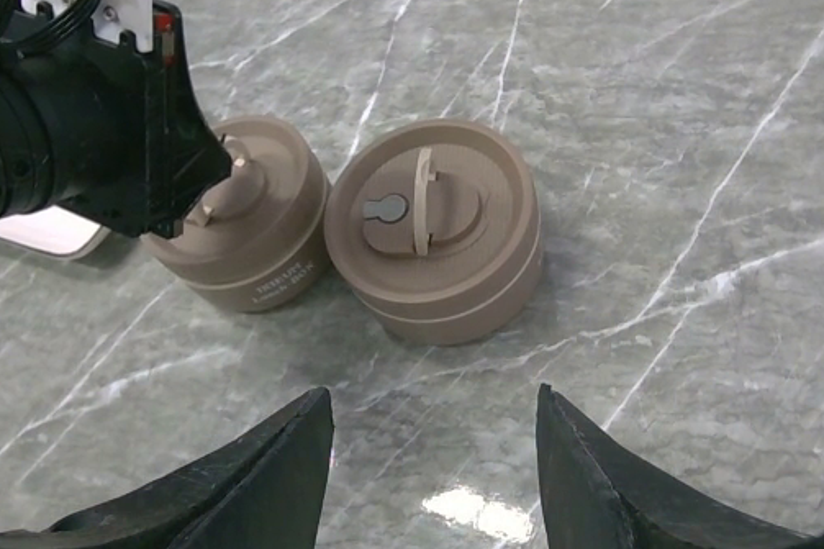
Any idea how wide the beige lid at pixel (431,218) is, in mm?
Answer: 108 millimeters.
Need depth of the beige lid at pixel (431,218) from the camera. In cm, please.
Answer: 33.9 centimeters.
